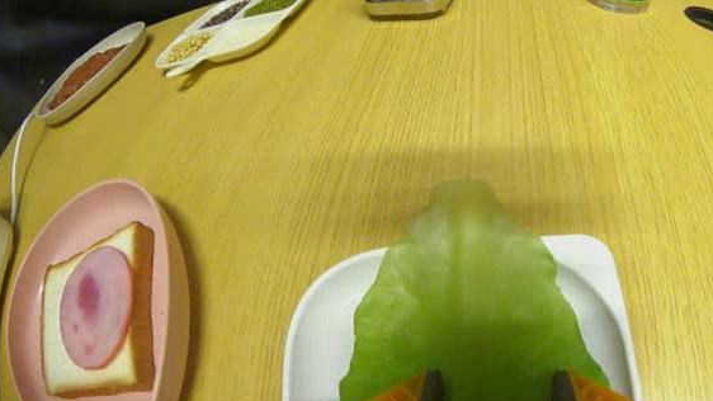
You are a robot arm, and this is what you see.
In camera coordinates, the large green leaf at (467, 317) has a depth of 0.15 m.
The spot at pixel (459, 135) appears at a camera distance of 0.23 m.
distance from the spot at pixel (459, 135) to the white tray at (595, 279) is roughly 0.12 m
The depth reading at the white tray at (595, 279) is 0.15 m.
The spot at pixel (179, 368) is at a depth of 0.18 m.
